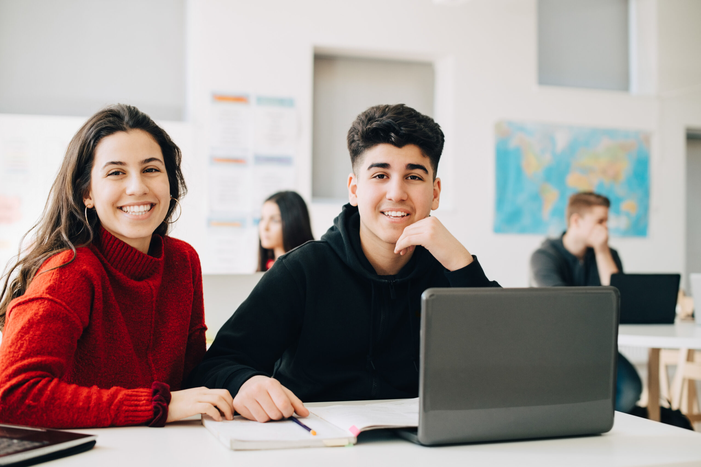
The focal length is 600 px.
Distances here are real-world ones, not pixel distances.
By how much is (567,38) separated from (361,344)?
4431 mm

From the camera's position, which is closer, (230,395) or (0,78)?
(230,395)

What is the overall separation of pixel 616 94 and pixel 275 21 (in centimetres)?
282

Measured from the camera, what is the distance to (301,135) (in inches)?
163

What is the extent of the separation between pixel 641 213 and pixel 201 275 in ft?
14.6

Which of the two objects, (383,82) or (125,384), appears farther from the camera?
(383,82)

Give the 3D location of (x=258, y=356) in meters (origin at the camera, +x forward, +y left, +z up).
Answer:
(1.22, 0.19, -0.25)

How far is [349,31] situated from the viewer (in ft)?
13.9

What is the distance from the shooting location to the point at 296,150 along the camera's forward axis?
4133mm

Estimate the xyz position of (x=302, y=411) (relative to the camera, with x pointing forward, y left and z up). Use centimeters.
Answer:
(91, 7, -27)

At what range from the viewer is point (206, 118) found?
3969 millimetres

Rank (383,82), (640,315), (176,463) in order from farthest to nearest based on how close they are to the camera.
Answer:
(383,82)
(640,315)
(176,463)

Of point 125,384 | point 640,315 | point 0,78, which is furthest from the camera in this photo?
point 0,78

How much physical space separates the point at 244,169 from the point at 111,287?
9.80 ft

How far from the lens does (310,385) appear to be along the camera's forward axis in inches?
49.5

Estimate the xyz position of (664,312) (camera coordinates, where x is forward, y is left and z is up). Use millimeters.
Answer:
(2416, -1273, -318)

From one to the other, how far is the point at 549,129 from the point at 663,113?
1.09m

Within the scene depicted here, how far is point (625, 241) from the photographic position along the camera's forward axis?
16.0 ft

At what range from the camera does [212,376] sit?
106 cm

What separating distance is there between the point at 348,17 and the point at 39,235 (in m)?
3.46

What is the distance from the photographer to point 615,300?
84cm

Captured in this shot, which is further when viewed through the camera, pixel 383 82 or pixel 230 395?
pixel 383 82

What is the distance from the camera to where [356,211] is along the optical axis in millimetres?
1448
